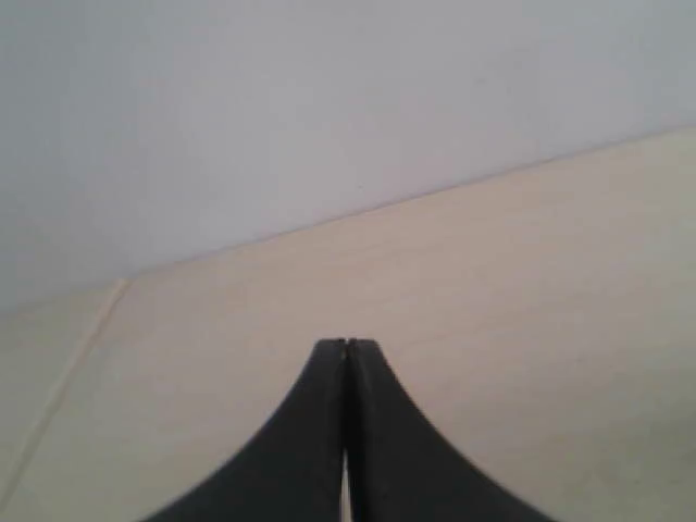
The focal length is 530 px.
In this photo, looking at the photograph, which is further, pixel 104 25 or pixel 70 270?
pixel 70 270

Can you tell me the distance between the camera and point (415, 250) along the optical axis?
500mm

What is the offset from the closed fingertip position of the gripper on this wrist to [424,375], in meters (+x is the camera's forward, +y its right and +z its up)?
(0.241, 0.051, -0.061)

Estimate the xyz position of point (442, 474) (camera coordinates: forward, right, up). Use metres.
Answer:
(0.068, 0.012, -0.030)

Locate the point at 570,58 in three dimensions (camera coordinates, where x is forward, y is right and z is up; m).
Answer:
(0.489, 0.202, 0.162)

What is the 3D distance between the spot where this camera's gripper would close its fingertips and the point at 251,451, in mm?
48

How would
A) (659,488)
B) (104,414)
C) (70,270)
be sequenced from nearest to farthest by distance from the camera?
(659,488) → (104,414) → (70,270)

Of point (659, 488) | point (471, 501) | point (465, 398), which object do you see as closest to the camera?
point (471, 501)

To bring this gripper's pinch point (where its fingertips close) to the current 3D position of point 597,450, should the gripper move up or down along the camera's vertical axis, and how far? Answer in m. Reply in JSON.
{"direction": "down", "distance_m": 0.079}

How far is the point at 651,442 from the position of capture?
27.6 cm

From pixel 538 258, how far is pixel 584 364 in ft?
0.400

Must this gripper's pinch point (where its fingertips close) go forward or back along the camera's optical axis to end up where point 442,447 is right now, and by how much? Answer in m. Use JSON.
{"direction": "back", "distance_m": 0.043}

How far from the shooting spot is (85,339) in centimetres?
53.4

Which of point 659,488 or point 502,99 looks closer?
point 659,488

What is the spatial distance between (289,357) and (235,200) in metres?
0.198

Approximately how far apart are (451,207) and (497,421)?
27.9 centimetres

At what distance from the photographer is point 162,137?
50.9 cm

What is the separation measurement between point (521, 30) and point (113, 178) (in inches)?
15.96

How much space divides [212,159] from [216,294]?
0.135 meters

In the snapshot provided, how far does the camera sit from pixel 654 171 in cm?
50.0

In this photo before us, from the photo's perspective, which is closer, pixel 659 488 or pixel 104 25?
pixel 659 488

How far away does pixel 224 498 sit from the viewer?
61mm

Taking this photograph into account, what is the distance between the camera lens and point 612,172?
1.705 feet

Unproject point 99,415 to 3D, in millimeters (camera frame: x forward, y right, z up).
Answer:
(428, -195, -142)

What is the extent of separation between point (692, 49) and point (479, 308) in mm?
321

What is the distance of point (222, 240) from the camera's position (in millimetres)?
575

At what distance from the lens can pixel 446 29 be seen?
18.42 inches
